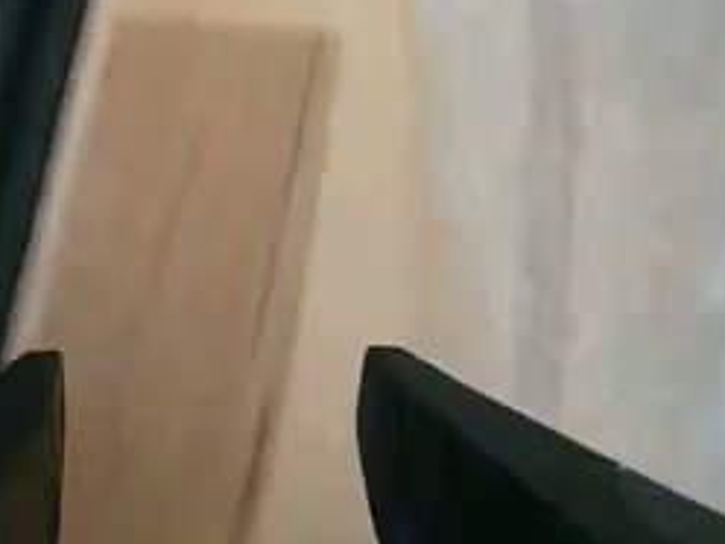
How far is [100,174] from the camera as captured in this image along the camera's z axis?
0.186 m

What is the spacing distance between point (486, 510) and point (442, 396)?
0.016 m

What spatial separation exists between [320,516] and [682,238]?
0.268 ft

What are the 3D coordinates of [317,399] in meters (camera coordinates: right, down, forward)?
(-0.009, 0.023, 0.176)

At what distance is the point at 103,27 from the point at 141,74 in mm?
15

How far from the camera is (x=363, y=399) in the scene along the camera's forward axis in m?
0.109

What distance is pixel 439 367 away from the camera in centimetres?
17.8

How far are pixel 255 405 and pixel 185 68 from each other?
0.071 m

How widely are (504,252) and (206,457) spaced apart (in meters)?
0.066

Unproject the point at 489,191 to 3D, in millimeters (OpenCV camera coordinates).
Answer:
(23, -15, 188)

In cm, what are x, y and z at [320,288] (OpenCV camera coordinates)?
(-0.9, 0.3, 18.1)

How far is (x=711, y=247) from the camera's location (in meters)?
0.186

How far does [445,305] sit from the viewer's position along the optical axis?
182 mm

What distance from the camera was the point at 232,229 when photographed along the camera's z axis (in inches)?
7.24

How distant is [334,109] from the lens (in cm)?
19.2

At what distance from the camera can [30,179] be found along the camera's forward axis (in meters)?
0.185

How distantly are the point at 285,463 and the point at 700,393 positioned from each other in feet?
0.234

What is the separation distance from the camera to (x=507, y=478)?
79mm
